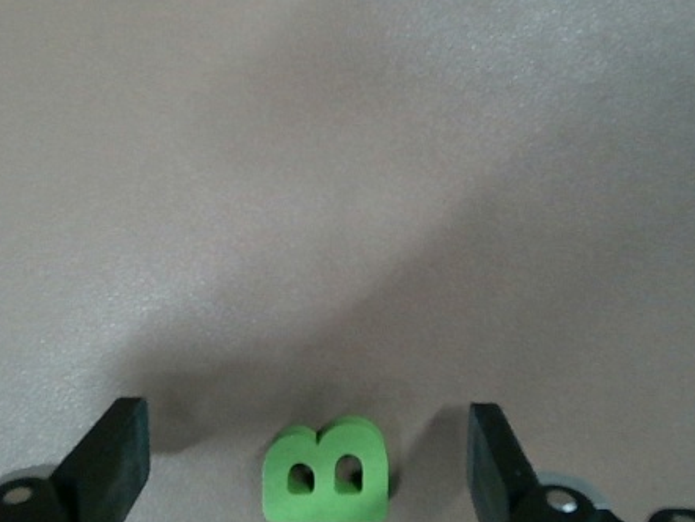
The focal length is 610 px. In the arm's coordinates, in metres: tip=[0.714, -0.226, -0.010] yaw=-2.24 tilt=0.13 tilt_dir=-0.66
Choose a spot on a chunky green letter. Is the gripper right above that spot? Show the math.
Chunky green letter: pixel (307, 491)
Where the gripper would land: (307, 437)
Error right in the picture ≈ 0.001 m
Error up in the picture ≈ -0.009 m
Picture right, in the arm's axes = (cos(yaw), sin(yaw)) = (cos(-2.24), sin(-2.24)) = (-0.620, -0.784)
Picture up, in the arm's axes = (-sin(yaw), cos(yaw)) = (0.784, -0.620)
Move = error right * picture right + error up * picture up = 0.001 * (-0.620, -0.784) + (-0.009) * (0.784, -0.620) = (-0.008, 0.005) m
Goal = tip + move = (0.714, -0.226) + (-0.008, 0.005) = (0.706, -0.221) m
Distance to move = sqrt((-0.008)^2 + 0.005^2) = 0.009 m
Lined up (within 0.02 m)? 0.009 < 0.02, so yes
